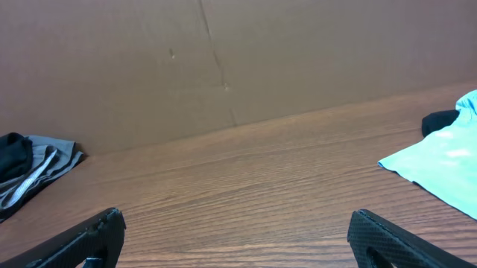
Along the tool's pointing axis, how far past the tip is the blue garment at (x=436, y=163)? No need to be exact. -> 22 cm along the approach axis.
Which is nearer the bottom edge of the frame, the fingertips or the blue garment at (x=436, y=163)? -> The fingertips are nearer the bottom of the frame than the blue garment at (x=436, y=163).
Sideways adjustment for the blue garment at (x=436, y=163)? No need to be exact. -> Just about 28 cm right.
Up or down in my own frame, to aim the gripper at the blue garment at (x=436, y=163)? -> You'd move down.
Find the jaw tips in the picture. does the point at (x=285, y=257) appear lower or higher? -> In the picture, the point at (x=285, y=257) appears lower than the jaw tips.
